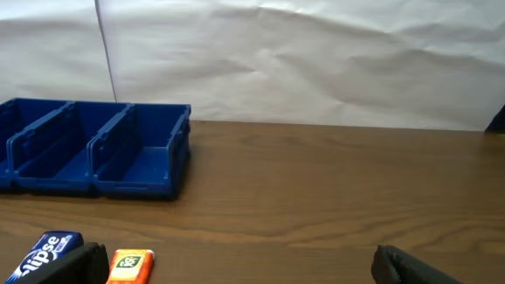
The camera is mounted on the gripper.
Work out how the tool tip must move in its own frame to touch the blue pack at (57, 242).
Left 7.3 inches, down 5.2 inches, forward 5.1 inches.
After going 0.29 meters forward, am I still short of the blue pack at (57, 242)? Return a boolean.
False
